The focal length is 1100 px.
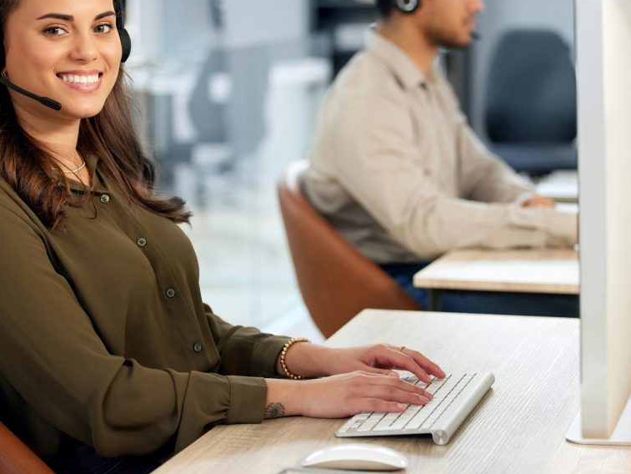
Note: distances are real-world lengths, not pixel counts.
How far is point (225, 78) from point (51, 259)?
8.24 ft

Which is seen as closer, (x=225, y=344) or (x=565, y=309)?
(x=225, y=344)

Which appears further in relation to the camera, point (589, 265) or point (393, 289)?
point (393, 289)

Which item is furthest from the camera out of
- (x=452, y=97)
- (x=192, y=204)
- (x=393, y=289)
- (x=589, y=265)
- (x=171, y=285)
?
(x=192, y=204)

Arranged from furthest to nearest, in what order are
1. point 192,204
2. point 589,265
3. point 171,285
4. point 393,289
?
1. point 192,204
2. point 393,289
3. point 171,285
4. point 589,265

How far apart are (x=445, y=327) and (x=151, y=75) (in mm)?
2162

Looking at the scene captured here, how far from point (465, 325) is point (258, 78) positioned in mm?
2441

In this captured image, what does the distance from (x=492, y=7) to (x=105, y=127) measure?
20.9 feet

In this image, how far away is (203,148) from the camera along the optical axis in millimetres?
3800

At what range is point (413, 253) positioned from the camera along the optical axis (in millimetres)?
2660

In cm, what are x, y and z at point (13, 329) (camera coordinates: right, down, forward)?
(-34, 10, 124)

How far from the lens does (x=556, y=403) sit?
1305mm

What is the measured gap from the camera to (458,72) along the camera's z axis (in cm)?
669

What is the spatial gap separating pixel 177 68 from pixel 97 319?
237 centimetres

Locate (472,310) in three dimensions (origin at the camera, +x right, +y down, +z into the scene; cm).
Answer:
(35, 17, 246)

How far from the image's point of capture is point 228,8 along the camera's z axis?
842 cm

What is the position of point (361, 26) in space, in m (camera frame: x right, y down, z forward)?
(0.36, -1.64, 8.51)

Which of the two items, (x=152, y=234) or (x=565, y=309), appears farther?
(x=565, y=309)

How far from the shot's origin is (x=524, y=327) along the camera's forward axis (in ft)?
5.49

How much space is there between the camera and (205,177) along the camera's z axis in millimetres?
3882

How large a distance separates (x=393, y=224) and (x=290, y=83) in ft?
6.37

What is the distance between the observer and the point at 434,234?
239cm

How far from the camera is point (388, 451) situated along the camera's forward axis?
1.09 metres
